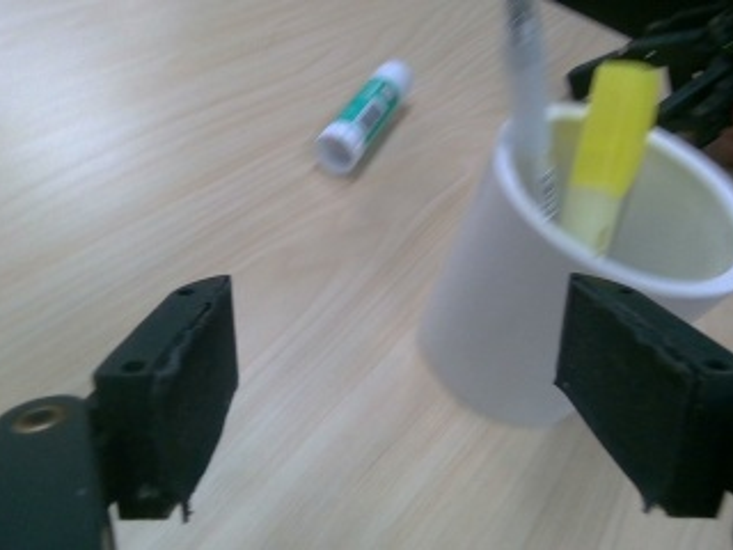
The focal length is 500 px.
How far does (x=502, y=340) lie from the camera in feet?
0.580

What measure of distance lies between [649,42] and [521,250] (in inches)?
11.69

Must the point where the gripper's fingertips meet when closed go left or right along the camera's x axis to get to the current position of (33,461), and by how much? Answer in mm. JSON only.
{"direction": "left", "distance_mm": 46}

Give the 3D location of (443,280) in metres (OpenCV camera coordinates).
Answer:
(0.031, 0.002, 0.203)

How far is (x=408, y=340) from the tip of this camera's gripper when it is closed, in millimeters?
113

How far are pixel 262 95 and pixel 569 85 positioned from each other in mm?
235

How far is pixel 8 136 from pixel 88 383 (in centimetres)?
15.7

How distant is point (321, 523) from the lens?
170mm

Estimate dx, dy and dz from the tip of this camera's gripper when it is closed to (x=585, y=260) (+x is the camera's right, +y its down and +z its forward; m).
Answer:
(0.053, -0.012, 0.021)

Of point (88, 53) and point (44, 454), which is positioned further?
point (88, 53)

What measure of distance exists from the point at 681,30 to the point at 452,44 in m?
0.161

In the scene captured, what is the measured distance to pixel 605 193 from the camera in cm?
17.4

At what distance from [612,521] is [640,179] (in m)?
0.131

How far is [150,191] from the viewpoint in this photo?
24.8cm

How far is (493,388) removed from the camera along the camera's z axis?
19.5cm

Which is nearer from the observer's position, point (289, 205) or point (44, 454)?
point (44, 454)

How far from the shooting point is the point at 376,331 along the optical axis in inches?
8.79

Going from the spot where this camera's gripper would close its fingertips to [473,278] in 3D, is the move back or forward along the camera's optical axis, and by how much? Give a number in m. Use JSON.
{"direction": "forward", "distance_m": 0.063}

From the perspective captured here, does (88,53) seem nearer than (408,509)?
No

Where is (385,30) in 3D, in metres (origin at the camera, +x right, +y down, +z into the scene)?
(0.016, -0.198, 0.404)

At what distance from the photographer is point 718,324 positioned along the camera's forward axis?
0.269 meters

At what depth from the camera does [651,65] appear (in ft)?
1.180

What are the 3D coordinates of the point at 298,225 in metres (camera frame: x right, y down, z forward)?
(-0.035, -0.025, 0.253)

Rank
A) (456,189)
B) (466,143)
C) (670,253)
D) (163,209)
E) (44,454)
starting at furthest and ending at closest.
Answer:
(466,143)
(456,189)
(163,209)
(670,253)
(44,454)

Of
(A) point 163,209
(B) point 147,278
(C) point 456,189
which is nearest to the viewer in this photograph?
(B) point 147,278

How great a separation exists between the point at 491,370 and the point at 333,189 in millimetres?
136

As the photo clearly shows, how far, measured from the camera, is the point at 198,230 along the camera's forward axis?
0.238m
